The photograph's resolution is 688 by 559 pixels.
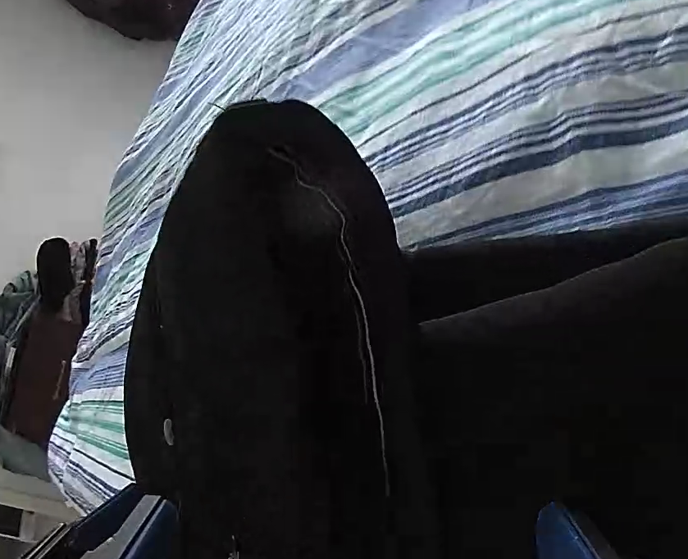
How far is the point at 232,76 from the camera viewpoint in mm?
523

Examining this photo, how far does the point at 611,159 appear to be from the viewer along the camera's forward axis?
12.5 cm

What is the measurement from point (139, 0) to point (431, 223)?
2.593 m

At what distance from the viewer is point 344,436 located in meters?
0.135

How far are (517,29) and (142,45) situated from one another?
261.5 cm

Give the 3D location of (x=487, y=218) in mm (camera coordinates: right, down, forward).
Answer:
(45, -20, 154)

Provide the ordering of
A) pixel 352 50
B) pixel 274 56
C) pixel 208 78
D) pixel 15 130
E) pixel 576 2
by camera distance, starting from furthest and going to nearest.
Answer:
pixel 15 130 > pixel 208 78 > pixel 274 56 > pixel 352 50 > pixel 576 2

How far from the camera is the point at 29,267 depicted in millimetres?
1843

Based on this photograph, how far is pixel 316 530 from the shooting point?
0.132 meters

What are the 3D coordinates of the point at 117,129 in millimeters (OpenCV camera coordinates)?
(-1062, -750, 2168)

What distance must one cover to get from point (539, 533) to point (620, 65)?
13.7cm

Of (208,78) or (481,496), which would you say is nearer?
(481,496)

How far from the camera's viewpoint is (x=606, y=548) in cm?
7.7

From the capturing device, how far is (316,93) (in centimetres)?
31.3

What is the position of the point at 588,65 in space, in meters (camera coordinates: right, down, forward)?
(0.078, -0.073, 0.141)

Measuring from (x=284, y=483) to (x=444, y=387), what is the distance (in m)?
0.053

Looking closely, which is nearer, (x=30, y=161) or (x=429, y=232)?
(x=429, y=232)

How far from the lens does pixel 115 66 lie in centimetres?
217.5

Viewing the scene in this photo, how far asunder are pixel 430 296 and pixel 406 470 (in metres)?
0.052

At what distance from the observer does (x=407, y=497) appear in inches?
4.85

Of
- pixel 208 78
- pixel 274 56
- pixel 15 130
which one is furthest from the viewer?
pixel 15 130

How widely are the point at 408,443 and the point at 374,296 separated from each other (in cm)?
3.9

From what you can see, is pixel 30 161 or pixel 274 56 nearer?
pixel 274 56
